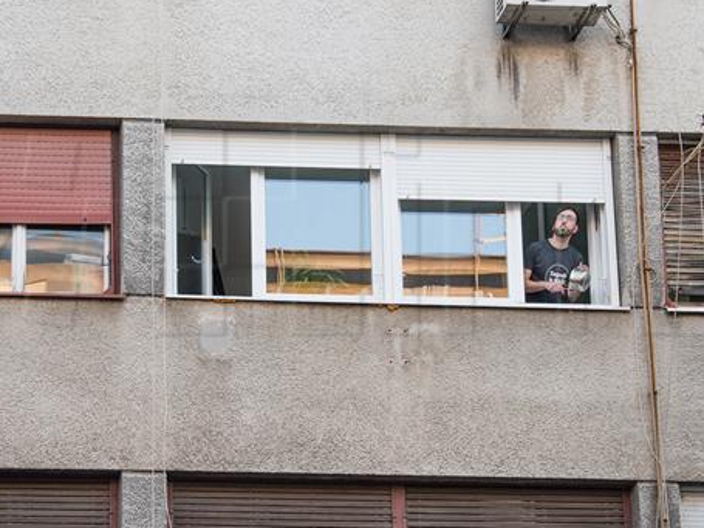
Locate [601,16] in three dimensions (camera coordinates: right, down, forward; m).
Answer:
(2.07, -2.06, 14.23)

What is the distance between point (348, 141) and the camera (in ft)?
45.8

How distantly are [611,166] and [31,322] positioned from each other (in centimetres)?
491

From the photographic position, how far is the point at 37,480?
42.5 ft

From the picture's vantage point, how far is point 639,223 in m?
13.9

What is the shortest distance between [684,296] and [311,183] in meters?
3.15

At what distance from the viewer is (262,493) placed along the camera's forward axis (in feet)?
43.1

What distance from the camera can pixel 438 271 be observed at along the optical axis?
13878 mm

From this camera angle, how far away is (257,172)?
1383 cm

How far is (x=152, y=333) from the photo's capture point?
517 inches

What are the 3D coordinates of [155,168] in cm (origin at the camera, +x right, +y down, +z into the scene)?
(-156, -76, 1347)

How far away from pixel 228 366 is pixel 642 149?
386cm

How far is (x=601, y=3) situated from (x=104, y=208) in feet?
14.2

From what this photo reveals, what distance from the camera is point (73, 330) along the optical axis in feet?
42.8

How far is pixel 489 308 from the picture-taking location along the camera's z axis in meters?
13.5

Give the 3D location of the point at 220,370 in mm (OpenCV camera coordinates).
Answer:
(-1012, 822, 13128)

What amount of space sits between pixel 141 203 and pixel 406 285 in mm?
2231

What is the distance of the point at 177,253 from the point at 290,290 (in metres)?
0.95
